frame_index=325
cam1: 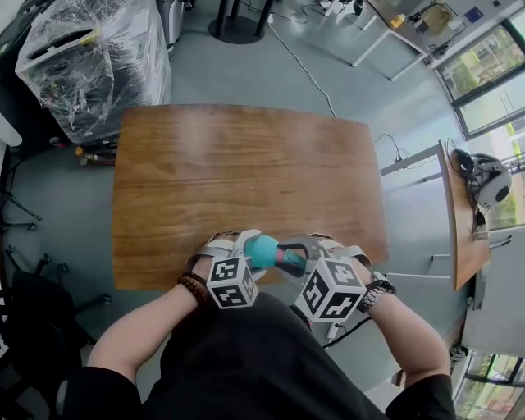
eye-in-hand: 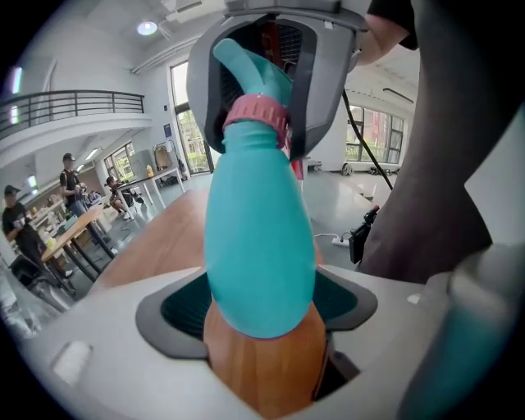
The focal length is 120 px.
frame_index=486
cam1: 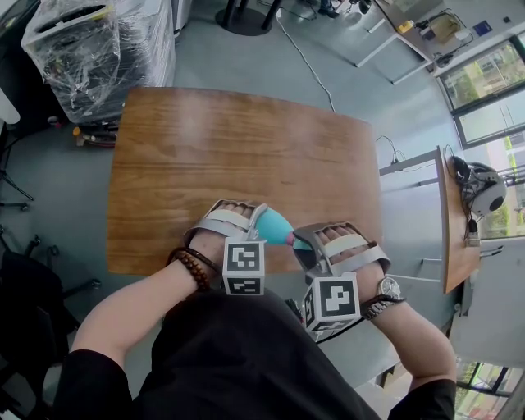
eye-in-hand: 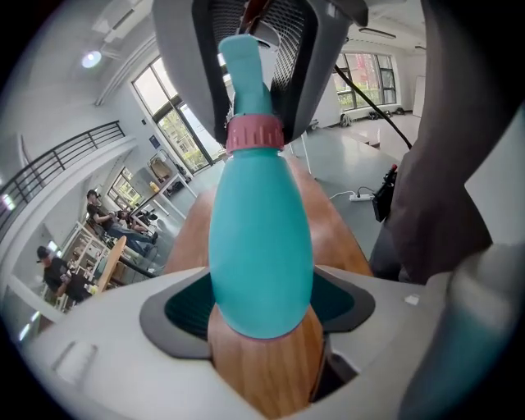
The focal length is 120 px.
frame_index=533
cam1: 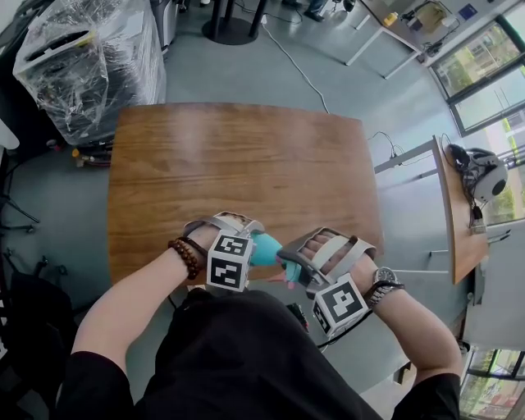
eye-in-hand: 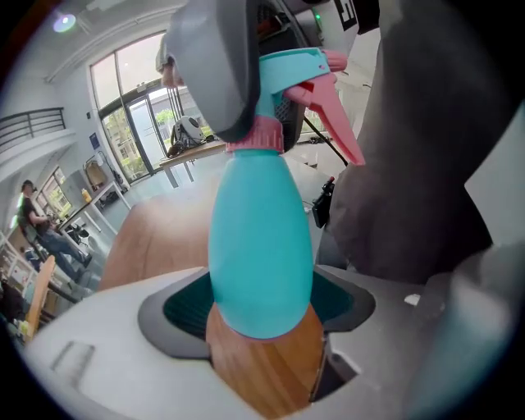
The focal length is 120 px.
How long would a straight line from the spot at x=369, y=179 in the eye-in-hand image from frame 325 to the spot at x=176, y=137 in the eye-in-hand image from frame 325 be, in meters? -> 6.50 m
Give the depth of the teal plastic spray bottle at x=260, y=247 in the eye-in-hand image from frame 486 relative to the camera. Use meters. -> 0.07 m
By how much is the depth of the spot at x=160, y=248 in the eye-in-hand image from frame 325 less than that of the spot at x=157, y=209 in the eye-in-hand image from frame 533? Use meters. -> 0.13 m
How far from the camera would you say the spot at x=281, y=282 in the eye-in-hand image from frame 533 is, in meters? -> 0.07 m
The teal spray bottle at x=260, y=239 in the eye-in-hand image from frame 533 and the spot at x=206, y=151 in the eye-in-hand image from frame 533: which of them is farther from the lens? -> the spot at x=206, y=151 in the eye-in-hand image from frame 533
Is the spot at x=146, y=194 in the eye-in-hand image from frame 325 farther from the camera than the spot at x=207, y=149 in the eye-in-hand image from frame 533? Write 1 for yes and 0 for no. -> 1
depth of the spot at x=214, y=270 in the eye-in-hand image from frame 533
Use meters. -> 0.08 m
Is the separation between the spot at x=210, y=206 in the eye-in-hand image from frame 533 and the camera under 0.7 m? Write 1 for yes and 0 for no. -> 1
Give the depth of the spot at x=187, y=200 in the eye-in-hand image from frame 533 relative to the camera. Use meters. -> 0.44 m
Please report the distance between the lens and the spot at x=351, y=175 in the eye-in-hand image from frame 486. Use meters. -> 1.45 m
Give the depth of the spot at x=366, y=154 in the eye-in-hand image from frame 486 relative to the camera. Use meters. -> 1.61 m
